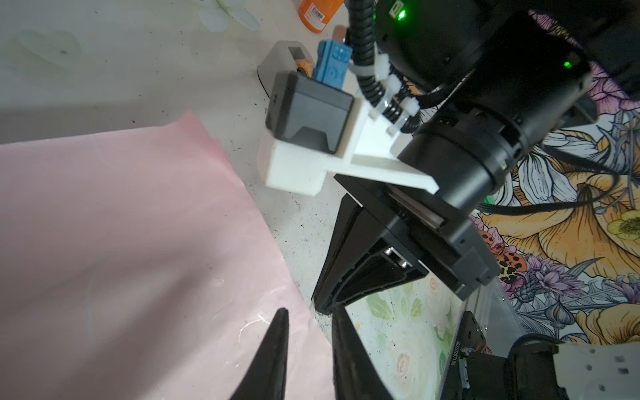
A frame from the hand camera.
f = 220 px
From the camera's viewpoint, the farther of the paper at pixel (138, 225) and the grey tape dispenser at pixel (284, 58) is the grey tape dispenser.
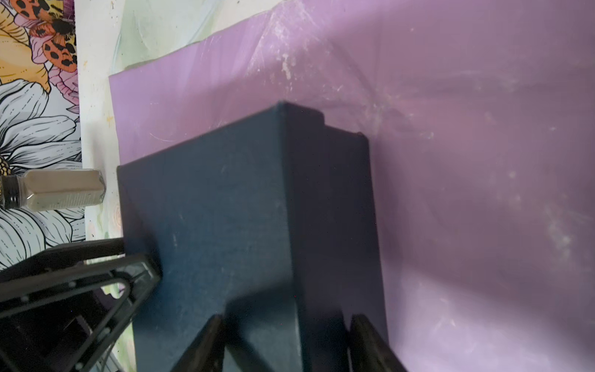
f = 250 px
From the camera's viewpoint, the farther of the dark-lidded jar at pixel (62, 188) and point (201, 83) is the dark-lidded jar at pixel (62, 188).
